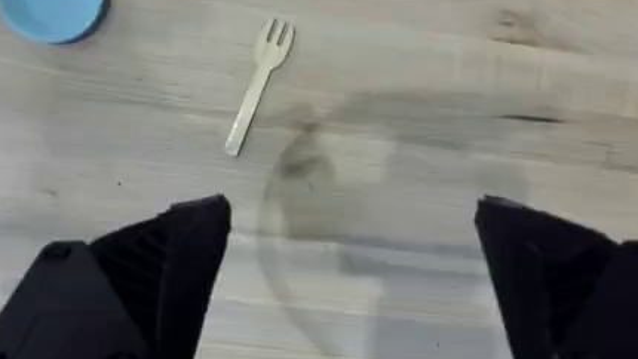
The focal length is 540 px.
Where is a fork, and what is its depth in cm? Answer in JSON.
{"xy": [276, 36], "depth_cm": 42.6}
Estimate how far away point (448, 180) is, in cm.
44.5
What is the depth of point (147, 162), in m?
0.430
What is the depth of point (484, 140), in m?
0.445
